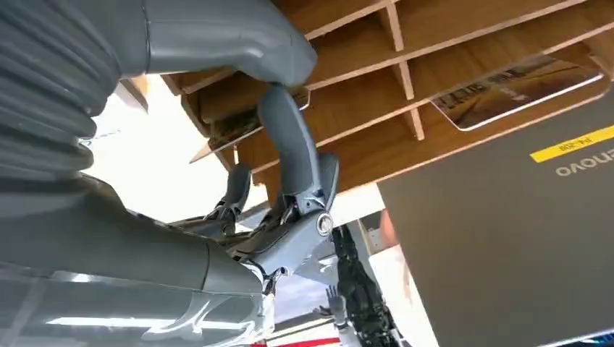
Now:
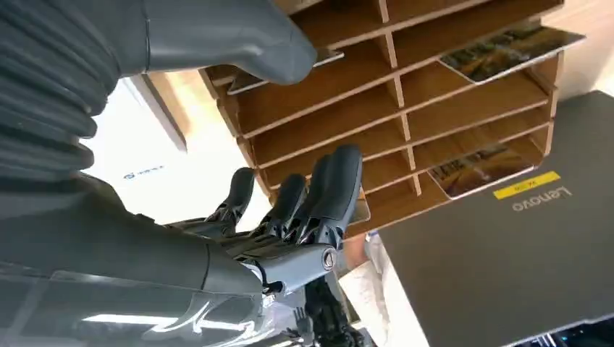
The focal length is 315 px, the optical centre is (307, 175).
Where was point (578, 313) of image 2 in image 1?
out of view
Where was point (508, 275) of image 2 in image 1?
[546, 256]
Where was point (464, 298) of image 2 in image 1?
[485, 284]
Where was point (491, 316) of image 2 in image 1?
[520, 308]
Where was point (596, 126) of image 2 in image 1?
out of view
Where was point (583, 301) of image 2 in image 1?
out of view
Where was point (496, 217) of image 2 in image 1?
[533, 184]
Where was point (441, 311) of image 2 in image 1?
[454, 298]
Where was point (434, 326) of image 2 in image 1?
[445, 316]
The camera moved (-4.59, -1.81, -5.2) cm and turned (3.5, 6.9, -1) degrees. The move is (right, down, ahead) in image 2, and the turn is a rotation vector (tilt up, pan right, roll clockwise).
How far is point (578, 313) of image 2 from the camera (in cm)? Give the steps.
In image 1: out of view, so can't triangulate
Estimated depth ~ 26.8 cm
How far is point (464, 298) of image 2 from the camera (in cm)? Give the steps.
In image 1: (485, 284)
Lens distortion: small
Corrected for the turn = (485, 284) rotated by (-3.5, -6.9, 1) degrees = (439, 302)
Disparity in x = 439 - 464 = -25 px
Pixels from centre = 439 - 307 = 132 px
Depth = (focal length * move right - pixels from centre * move ahead) / disparity = (315 * (-4.59) - 132 * (-5.2)) / (-25) = (-1445.85 - (-686.4)) / (-25) = -759.45 / (-25) = 30.4 cm
